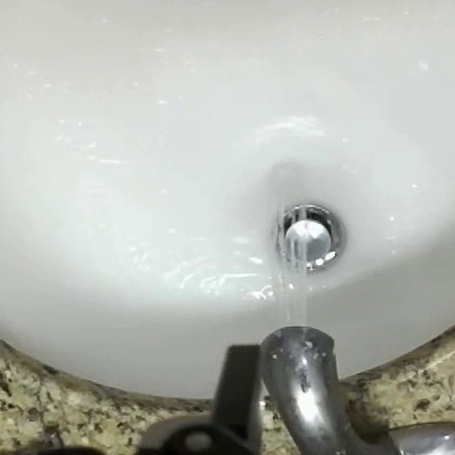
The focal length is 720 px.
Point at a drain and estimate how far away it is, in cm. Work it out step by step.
Location: (311, 232)
Opposite edges: (278, 226), (343, 248)
Apparent size = √((343 - 278)² + (248 - 226)²) = 69 px
True size ≈ 4.0 cm
Depth = focal length · true size / apparent size = 720 · 4.0 / 69 = 41.7 cm
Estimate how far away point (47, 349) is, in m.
0.452
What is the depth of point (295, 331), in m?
0.363
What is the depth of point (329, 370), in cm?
36.6
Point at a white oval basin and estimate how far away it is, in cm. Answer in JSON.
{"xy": [124, 70], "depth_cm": 37.5}
